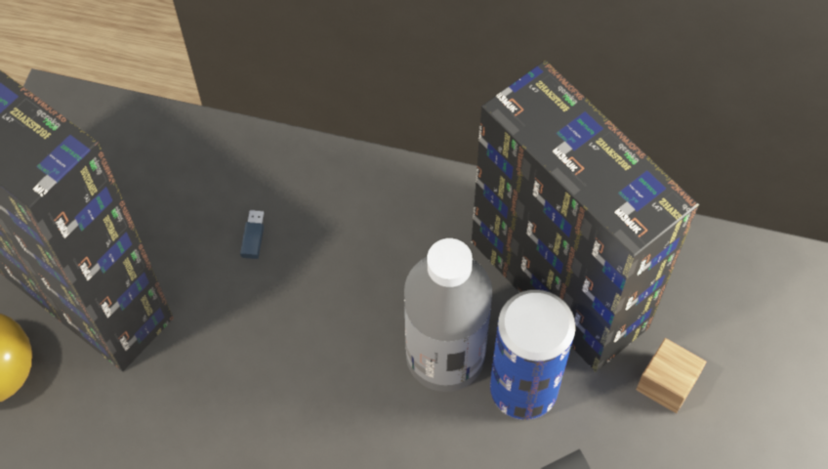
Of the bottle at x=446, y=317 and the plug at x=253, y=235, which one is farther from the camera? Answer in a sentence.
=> The plug, it's more distant.
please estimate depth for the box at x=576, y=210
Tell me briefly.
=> 0.874 m, roughly.
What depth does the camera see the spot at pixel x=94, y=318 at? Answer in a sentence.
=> The spot at pixel x=94, y=318 sits about 0.940 m away.
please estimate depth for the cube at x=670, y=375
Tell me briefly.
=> Somewhere near 0.993 m.
